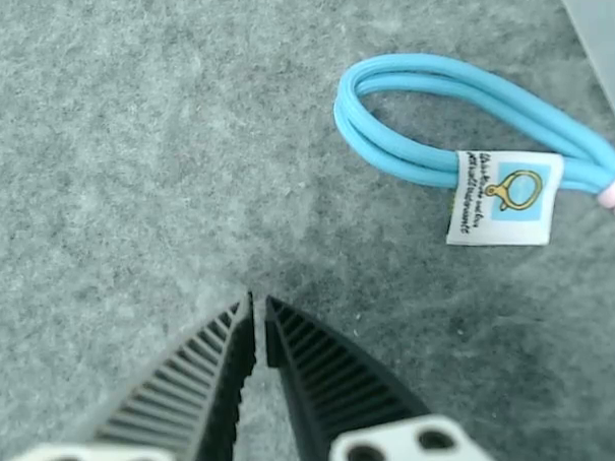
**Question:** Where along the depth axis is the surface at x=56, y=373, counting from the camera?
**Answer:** 16.1 cm

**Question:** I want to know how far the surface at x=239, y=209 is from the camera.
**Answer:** 15.9 cm

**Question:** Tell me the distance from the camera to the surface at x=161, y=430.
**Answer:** 8.2 cm

